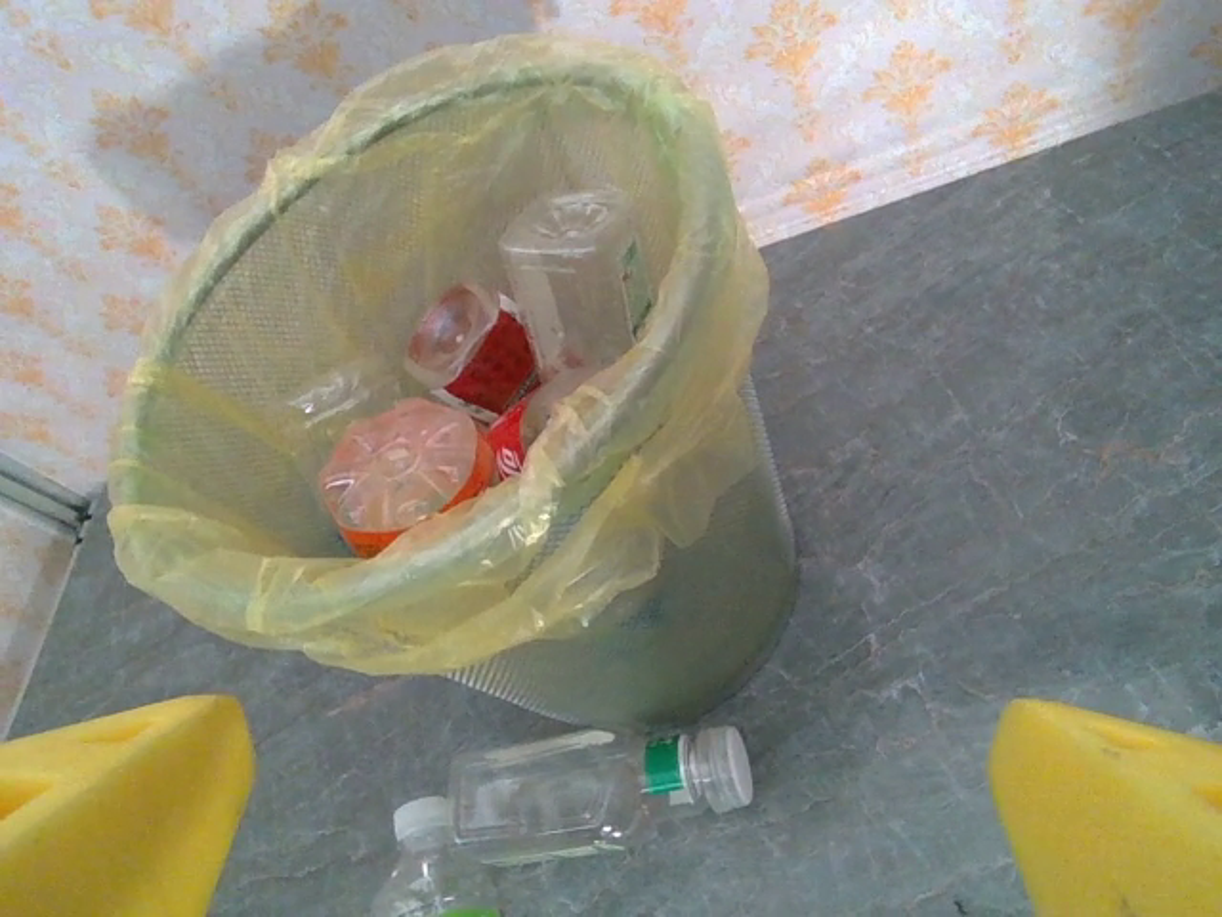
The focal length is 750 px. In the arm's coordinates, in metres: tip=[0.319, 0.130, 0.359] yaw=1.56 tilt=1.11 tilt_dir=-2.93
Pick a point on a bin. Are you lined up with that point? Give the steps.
Bin: pixel (613, 587)
Where the gripper would land if lowered straight down: (909, 909)
Error right in the picture ≈ -0.051 m
Error up in the picture ≈ 0.076 m
Picture right, in the arm's axes = (cos(yaw), sin(yaw)) = (cos(1.56), sin(1.56)) = (0.011, 1.000)
Picture up, in the arm's axes = (-sin(yaw), cos(yaw)) = (-1.000, 0.011)
Move = error right × picture right + error up × picture up = -0.051 × (0.011, 1.000) + 0.076 × (-1.000, 0.011) = (-0.077, -0.050) m
New position = tip + move = (0.319, 0.130) + (-0.077, -0.050) = (0.242, 0.080) m
Distance to move = √((-0.077)² + (-0.050)²) = 0.092 m
Lined up (within 0.02 m)? 0.092 ≥ 0.02, so no
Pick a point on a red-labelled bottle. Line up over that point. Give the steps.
Red-labelled bottle: pixel (468, 348)
Where the gripper would land if lowered straight down: (909, 909)
Error right in the picture ≈ -0.152 m
Error up in the picture ≈ 0.247 m
Picture right, in the arm's axes = (cos(yaw), sin(yaw)) = (cos(1.56), sin(1.56)) = (0.011, 1.000)
Picture up, in the arm's axes = (-sin(yaw), cos(yaw)) = (-1.000, 0.011)
Move = error right × picture right + error up × picture up = -0.152 × (0.011, 1.000) + 0.247 × (-1.000, 0.011) = (-0.249, -0.149) m
New position = tip + move = (0.319, 0.130) + (-0.249, -0.149) = (0.070, -0.019) m
Distance to move = √((-0.249)² + (-0.149)²) = 0.290 m
Lined up already (within 0.02 m)? 0.290 ≥ 0.02, so no
